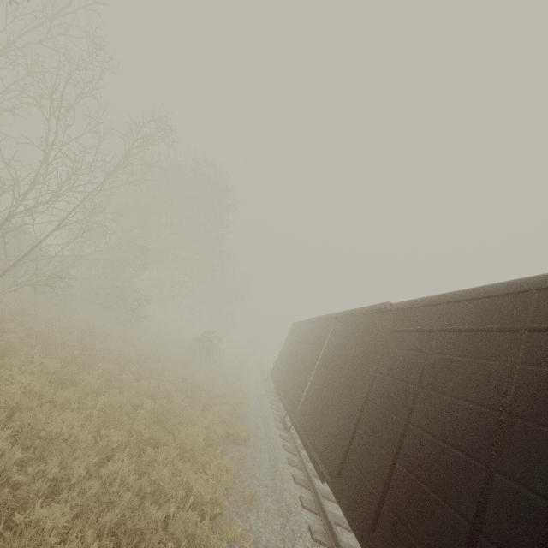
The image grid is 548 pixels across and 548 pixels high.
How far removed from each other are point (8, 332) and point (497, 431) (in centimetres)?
1197

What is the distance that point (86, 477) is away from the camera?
459 centimetres

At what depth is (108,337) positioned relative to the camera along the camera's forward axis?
13594 millimetres

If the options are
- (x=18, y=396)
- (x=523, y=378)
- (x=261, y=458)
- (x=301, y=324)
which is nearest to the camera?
(x=523, y=378)

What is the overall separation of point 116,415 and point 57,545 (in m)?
2.78

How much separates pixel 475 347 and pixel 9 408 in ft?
25.8

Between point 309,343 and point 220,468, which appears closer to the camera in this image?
point 220,468

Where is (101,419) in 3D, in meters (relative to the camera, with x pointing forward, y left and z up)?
(6.20, 3.90, -3.28)

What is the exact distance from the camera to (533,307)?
112 inches

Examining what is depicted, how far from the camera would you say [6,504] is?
374cm

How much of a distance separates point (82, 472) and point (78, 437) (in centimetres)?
99

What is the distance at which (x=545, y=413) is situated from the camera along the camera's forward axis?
7.58ft

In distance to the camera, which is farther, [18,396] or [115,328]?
[115,328]

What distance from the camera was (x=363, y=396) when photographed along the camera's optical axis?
526 centimetres

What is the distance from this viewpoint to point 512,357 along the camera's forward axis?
9.25 feet

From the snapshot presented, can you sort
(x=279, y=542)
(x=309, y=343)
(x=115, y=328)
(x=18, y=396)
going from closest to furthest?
(x=279, y=542) < (x=18, y=396) < (x=309, y=343) < (x=115, y=328)

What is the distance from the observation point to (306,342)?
11.8m

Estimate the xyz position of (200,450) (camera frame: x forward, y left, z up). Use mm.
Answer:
(6812, 1820, -4396)

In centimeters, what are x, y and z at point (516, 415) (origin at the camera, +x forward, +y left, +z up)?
(252, -223, -130)

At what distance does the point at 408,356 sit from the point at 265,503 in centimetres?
459

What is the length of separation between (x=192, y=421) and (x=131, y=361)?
16.9 feet

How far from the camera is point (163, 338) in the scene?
20.5 m

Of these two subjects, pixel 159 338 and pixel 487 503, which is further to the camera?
pixel 159 338
